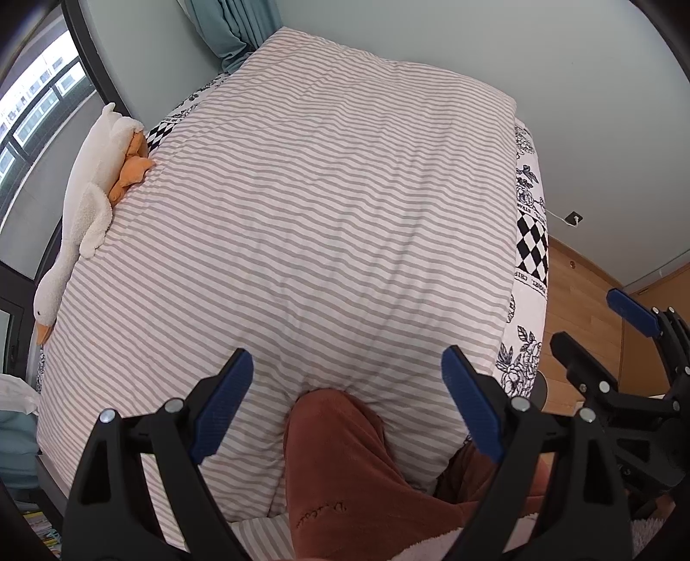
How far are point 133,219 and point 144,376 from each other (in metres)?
0.397

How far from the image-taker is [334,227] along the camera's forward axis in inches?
21.36

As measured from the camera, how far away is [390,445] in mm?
389

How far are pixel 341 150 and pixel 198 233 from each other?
15.84 inches

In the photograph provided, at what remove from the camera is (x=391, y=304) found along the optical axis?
486 millimetres

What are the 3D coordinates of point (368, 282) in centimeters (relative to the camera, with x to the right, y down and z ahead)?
(3.9, 0.6, 50.3)

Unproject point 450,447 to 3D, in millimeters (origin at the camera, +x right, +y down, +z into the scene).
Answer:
(182, 297, 370)

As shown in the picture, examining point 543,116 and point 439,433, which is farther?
point 543,116

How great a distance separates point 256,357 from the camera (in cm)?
45.1

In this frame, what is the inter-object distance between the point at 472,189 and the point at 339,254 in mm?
367

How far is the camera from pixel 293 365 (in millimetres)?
448

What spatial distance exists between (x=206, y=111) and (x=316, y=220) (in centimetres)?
57.1

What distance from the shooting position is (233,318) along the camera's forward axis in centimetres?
46.6

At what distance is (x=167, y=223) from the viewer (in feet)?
1.687

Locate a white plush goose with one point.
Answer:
(93,185)

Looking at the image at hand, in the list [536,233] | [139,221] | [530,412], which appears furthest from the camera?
[536,233]

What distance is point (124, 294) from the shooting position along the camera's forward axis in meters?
0.450

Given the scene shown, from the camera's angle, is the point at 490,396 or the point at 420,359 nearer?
the point at 490,396
